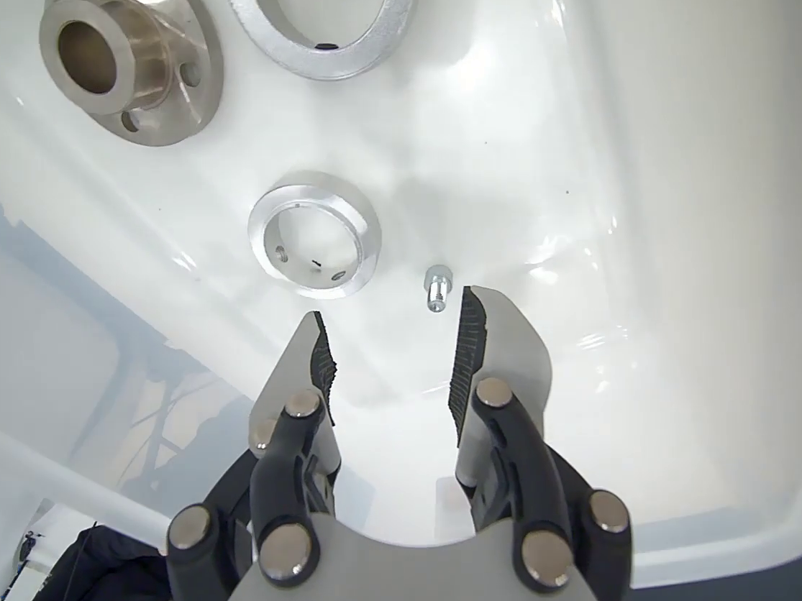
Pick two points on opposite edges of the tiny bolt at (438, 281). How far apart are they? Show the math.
Real size ≈ 2.1 cm
Edges: (438, 264), (438, 312)
Size in pixels = 312 − 264 = 48 px
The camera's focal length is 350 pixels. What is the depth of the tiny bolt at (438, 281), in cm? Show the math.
Depth = focal length × real size / size in pixels = 350 × 2.1 / 48 = 15.3 cm
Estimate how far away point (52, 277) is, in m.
0.169
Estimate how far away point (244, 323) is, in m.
0.181
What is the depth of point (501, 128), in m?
0.111
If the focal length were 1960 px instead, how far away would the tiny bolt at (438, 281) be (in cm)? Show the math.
Depth = focal length × real size / size in pixels = 1960 × 2.1 / 48 = 85.8 cm
